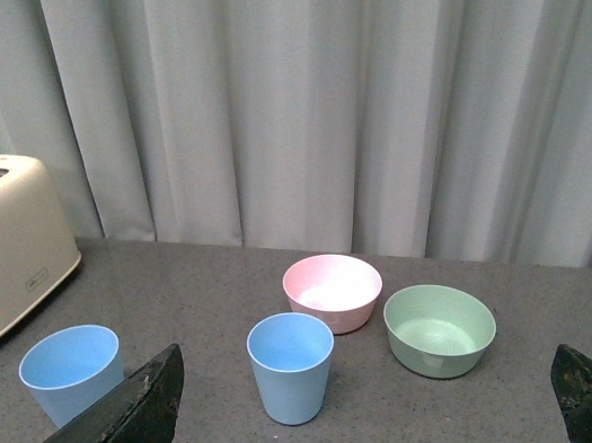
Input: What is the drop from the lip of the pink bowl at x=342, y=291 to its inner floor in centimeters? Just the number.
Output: 4
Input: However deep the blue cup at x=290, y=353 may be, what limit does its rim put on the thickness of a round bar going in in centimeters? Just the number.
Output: 7
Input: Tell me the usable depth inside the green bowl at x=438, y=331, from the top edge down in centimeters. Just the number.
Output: 5
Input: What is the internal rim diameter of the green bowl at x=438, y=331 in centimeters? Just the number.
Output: 12
